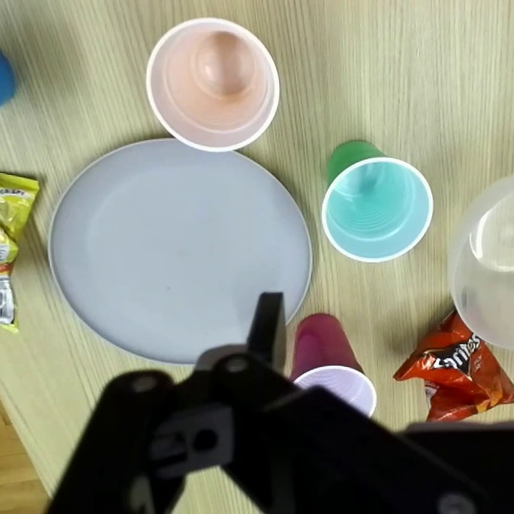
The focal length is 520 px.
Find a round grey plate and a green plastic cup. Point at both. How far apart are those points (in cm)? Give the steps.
Round grey plate: pixel (180, 234), depth ≈ 54.0 cm
Green plastic cup: pixel (377, 204), depth ≈ 51.6 cm
Difference across the image ≈ 20.2 cm
Depth difference = 54.0 − 51.6 = 2.4 cm
Total distance = √(difference across the image² + depth difference²) = √(20.2² + 2.4²) = 20.3 cm
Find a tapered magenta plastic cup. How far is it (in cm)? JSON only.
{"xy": [326, 366], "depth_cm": 48.6}
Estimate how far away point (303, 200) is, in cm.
54.1
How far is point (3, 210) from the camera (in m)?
0.488
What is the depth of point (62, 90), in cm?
47.4
